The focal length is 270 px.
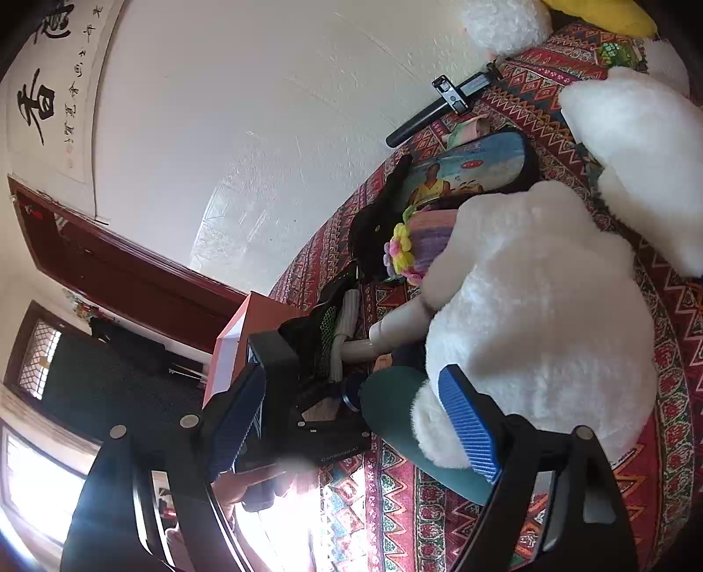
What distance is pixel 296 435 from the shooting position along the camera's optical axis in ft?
0.650

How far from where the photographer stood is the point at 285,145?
55.4cm

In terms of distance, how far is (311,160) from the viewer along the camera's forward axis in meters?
0.586

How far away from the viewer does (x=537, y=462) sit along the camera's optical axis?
50mm

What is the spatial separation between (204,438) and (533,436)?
10.0 cm

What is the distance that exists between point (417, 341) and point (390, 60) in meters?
0.525

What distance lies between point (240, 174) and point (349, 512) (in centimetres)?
72.7

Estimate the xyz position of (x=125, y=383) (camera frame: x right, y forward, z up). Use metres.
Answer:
(-1.950, 1.644, -0.803)

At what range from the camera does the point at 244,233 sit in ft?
2.525

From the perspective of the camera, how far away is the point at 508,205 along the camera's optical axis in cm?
15.8

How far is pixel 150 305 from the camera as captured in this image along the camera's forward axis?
1518mm

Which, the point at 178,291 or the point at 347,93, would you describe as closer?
the point at 347,93

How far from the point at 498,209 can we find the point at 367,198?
37.1cm

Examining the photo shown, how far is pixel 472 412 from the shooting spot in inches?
3.14

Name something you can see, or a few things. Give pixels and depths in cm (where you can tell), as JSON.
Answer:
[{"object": "black handle", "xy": [440, 110], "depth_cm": 38.6}, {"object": "large white plush toy", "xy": [527, 308]}, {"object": "orange box", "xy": [233, 352]}, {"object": "printed blue slipper", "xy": [475, 167], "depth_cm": 24.8}, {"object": "teal cushion", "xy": [396, 409], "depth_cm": 18.1}]

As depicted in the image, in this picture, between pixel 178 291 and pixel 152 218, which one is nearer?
pixel 152 218

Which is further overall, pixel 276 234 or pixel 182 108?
pixel 276 234

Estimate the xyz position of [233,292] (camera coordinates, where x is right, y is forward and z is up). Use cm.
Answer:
(-46.9, 102.0, -0.5)
